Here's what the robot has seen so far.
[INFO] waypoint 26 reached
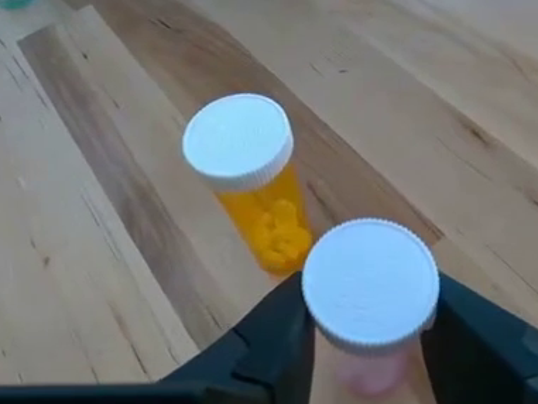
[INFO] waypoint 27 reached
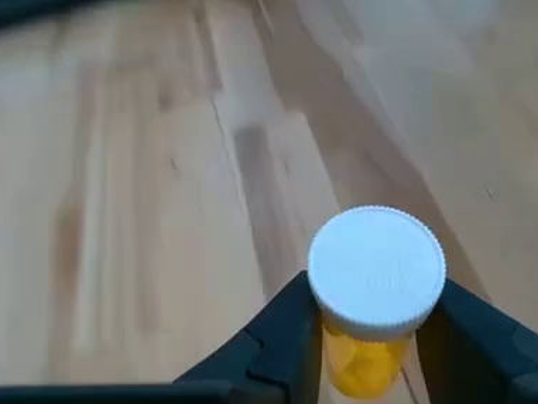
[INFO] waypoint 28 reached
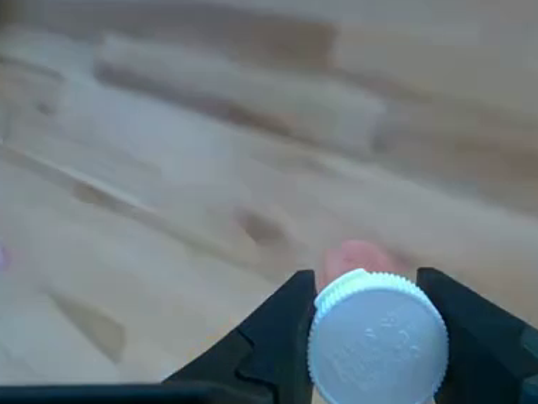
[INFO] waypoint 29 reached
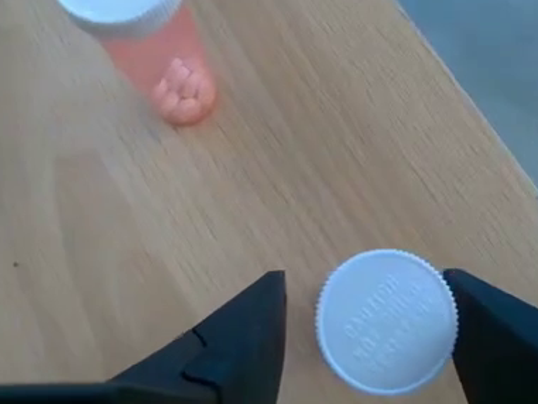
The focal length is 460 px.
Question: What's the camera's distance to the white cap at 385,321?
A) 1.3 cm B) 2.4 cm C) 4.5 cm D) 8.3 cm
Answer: D

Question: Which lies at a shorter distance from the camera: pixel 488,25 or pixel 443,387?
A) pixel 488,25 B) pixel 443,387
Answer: B

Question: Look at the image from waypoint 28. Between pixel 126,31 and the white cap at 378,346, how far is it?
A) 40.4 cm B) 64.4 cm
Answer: A

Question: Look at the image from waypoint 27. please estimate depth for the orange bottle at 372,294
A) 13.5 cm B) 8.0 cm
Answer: B

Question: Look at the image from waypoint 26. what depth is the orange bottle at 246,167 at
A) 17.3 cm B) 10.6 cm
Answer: B

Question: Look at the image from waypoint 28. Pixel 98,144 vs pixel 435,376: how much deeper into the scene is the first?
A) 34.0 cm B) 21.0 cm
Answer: A

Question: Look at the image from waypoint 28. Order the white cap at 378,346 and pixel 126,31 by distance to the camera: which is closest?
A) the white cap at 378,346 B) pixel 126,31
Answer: A

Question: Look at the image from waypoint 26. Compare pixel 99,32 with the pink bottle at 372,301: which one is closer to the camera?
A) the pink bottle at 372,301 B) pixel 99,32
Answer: A

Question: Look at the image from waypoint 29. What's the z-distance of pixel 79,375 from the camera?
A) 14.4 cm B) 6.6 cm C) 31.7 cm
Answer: A

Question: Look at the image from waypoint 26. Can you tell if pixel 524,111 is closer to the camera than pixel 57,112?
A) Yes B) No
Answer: A

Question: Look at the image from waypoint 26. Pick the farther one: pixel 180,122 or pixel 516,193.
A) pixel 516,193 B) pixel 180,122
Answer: B

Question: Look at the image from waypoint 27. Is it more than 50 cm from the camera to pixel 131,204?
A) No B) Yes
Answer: A

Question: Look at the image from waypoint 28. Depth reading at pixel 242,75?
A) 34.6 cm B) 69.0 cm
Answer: A

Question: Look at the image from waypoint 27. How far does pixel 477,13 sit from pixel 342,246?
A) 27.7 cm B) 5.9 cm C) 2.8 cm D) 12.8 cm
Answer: A

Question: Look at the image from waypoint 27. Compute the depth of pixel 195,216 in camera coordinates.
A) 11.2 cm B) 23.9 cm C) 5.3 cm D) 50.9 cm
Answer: B

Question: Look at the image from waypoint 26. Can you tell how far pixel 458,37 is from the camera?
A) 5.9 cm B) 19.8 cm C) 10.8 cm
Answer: B

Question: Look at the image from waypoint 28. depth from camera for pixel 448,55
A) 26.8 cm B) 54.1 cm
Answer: A

